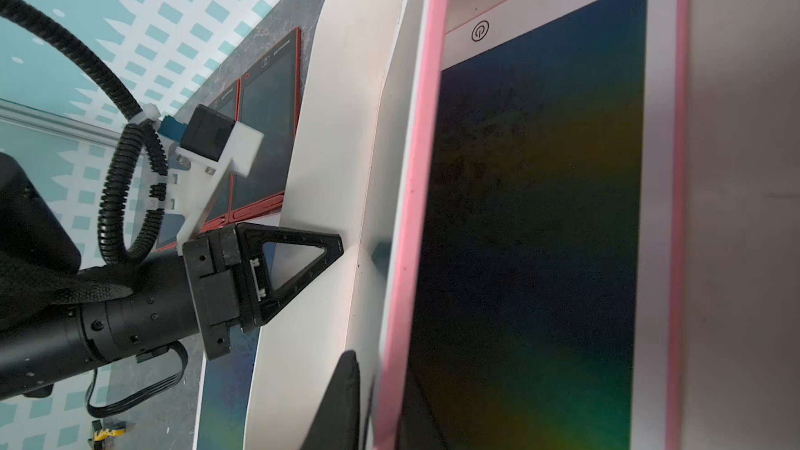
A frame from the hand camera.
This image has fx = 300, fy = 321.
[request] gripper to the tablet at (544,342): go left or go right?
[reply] Right.
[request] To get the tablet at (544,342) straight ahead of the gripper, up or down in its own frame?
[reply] Down.
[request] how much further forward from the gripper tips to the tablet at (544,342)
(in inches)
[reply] 2.1 inches.
